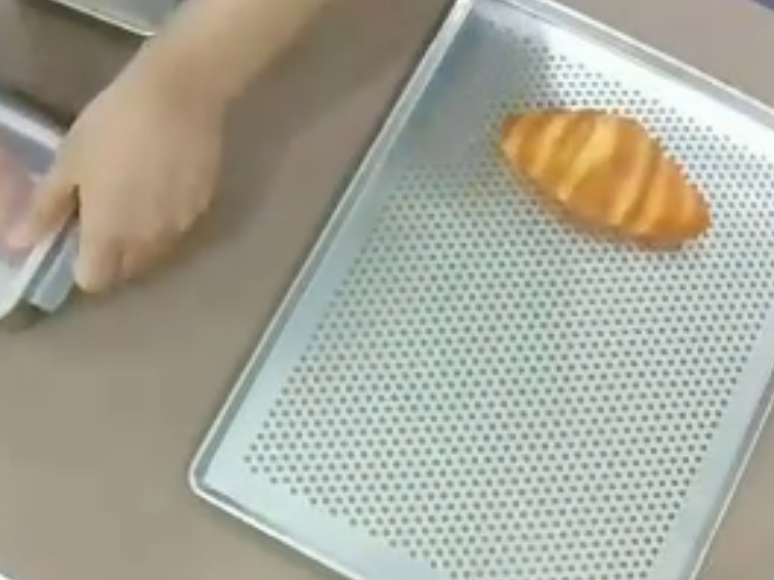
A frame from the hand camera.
camera-to-perforated metal tray at <496, 411> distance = 66.0 cm.
viewer distance to the bread at <596, 165> = 64.2 cm.
longest extent of the bread at <596, 165> = 12.3 cm.
the bread at <596, 165> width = 7.3 cm.
